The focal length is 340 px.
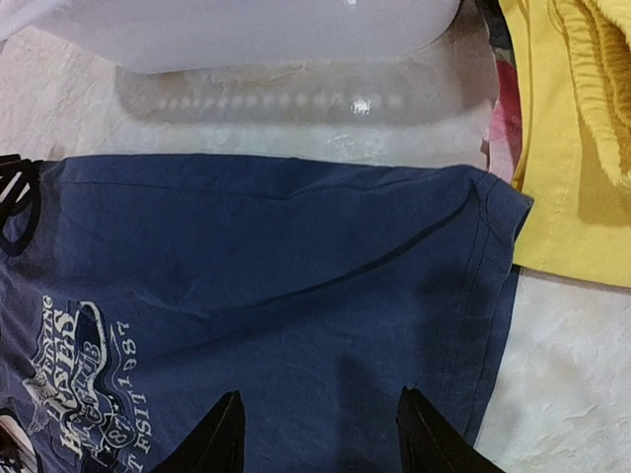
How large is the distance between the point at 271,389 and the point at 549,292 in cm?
18.5

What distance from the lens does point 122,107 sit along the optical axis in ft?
0.852

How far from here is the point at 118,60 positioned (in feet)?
0.695

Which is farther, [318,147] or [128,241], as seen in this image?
[128,241]

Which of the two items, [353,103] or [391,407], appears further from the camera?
[353,103]

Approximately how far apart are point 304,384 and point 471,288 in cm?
11.7

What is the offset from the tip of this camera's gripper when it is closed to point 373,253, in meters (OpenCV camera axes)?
(0.031, -0.042, 0.096)

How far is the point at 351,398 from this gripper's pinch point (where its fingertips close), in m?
0.110

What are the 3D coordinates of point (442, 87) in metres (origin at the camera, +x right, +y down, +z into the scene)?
(0.081, -0.095, 0.193)

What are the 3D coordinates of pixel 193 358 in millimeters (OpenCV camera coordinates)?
(-88, 88, 218)

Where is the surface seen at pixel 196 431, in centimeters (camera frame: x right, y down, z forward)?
(-2.9, 4.8, 6.9)

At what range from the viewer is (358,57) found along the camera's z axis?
208 millimetres

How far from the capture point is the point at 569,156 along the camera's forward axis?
0.354 ft

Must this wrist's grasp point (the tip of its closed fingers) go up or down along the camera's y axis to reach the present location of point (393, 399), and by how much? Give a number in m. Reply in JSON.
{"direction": "down", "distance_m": 0.047}

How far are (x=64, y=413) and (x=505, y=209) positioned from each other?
430mm

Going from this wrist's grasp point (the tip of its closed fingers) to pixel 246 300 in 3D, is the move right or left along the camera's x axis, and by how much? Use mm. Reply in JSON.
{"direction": "left", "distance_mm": 46}

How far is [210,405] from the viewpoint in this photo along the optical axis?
216 millimetres

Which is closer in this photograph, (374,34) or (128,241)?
(374,34)

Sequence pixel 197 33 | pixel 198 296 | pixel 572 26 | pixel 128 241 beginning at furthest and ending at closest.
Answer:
pixel 128 241 → pixel 198 296 → pixel 197 33 → pixel 572 26

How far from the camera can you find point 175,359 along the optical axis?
8.80 inches

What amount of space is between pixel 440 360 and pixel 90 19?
0.920ft

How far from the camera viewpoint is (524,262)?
0.467 feet

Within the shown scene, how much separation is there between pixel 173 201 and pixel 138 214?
1.47 inches

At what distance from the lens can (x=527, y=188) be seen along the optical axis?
0.124m

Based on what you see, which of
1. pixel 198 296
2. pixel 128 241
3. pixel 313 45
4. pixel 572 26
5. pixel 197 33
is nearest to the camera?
pixel 572 26

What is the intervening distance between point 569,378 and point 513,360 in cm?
4.6

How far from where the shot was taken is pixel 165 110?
0.245 meters
